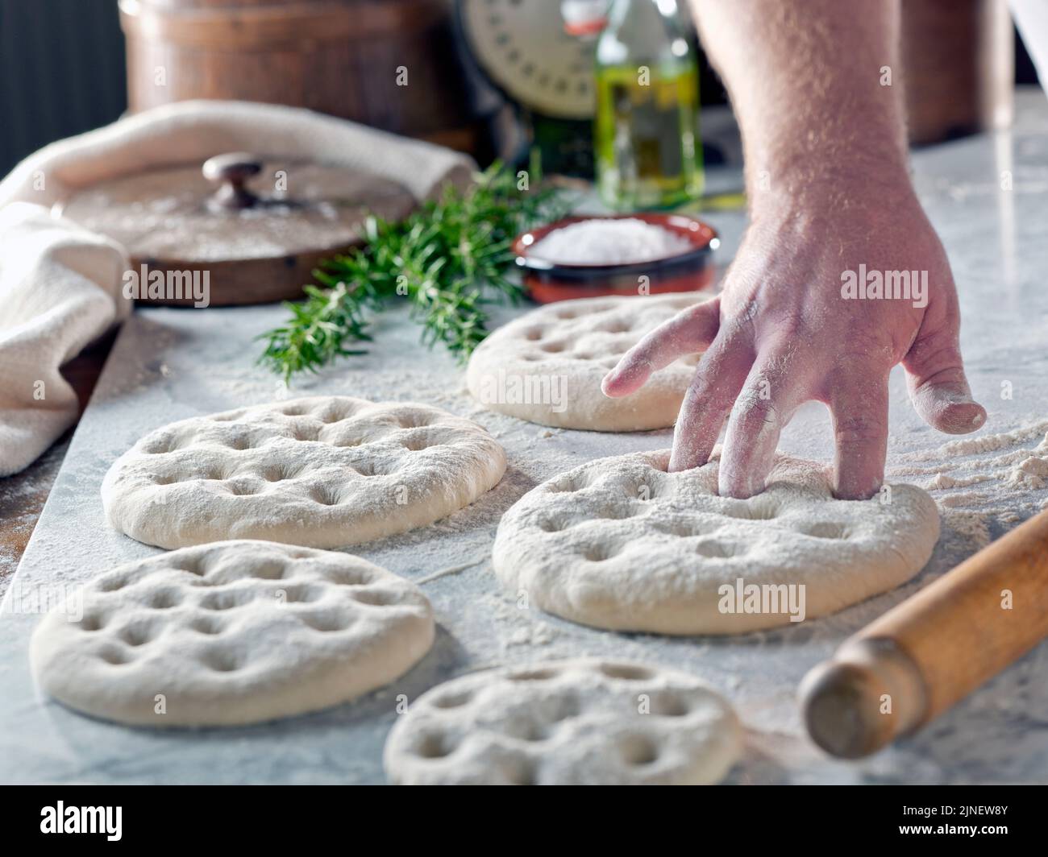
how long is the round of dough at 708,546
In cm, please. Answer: 17.5 cm
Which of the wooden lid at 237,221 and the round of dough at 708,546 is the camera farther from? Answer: the wooden lid
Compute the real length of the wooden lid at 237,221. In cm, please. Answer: 20.6 cm
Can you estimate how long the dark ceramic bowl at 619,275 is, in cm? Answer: 10.1 cm
